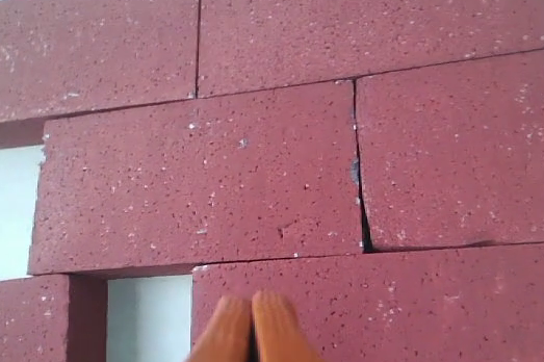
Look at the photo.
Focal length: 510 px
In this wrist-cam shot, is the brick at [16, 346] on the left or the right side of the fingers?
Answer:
left
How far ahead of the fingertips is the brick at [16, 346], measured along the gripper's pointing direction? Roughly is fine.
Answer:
~0.20 metres
